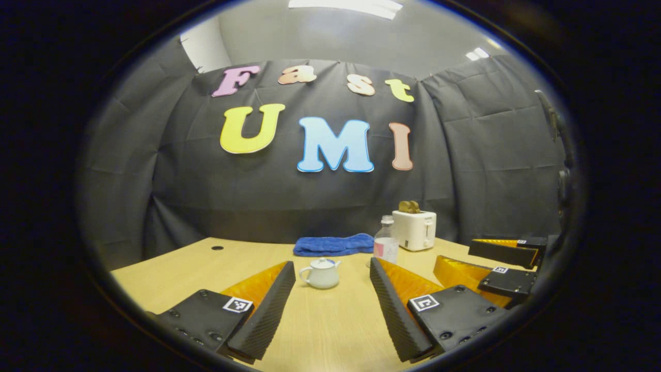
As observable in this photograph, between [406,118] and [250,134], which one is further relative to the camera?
[406,118]

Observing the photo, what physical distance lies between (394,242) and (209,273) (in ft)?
1.75

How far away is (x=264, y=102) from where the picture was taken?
30.73 inches

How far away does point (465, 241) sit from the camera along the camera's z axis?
0.64 metres

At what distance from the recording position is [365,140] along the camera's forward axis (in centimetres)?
82.7

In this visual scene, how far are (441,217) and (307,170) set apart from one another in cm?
81.6

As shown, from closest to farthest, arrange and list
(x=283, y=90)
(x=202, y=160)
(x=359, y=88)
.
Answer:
1. (x=202, y=160)
2. (x=283, y=90)
3. (x=359, y=88)

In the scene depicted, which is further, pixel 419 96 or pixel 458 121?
pixel 419 96

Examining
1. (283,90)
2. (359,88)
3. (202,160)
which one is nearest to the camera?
(202,160)

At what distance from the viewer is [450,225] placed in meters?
0.77

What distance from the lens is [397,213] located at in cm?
71.6

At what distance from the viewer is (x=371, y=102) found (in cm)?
86.8

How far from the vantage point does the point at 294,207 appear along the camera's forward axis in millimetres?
757

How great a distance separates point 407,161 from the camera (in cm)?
86.6

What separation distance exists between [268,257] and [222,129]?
30.88 inches

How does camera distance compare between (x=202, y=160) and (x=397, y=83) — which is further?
(x=397, y=83)

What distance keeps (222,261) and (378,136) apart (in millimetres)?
990

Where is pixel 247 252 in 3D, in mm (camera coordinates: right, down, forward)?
(-338, 287, 566)

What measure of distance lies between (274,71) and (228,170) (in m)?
0.84

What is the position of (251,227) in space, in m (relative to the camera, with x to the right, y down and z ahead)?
(-0.386, 0.202, 0.723)

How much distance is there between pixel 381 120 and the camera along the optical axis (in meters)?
0.86

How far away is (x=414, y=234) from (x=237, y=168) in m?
0.86

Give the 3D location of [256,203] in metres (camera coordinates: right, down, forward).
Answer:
(-0.352, 0.069, 0.730)
